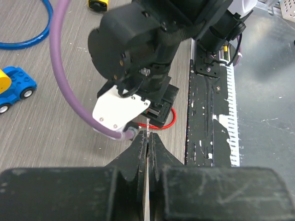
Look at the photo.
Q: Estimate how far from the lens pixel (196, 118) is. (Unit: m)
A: 0.458m.
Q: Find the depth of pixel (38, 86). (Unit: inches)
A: 15.6in.
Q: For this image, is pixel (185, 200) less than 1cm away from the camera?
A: Nope.
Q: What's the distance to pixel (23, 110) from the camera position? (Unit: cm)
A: 37.3cm.
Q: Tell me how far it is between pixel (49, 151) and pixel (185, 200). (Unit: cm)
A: 37.7cm.
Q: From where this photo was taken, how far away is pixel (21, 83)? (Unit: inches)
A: 14.3in.
